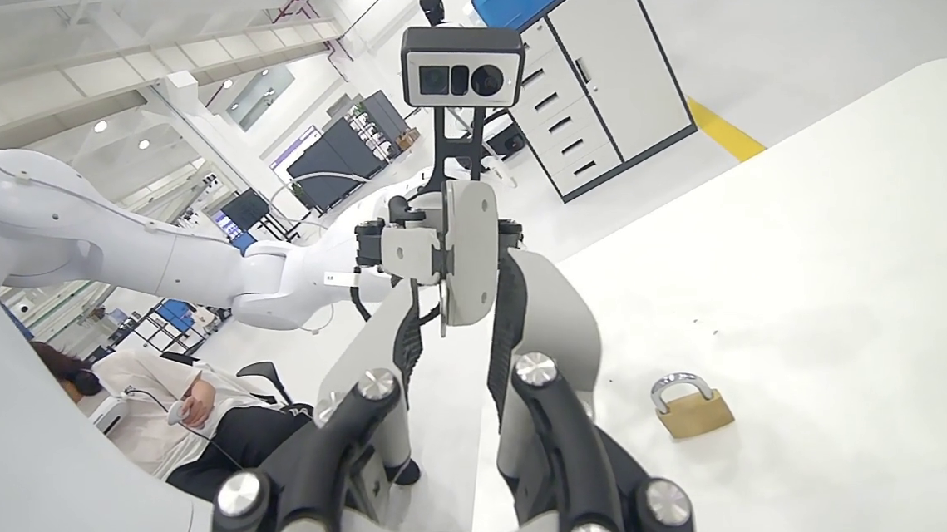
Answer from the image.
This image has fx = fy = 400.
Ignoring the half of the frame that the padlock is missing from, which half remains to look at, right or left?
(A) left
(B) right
B
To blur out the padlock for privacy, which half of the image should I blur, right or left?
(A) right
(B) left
A
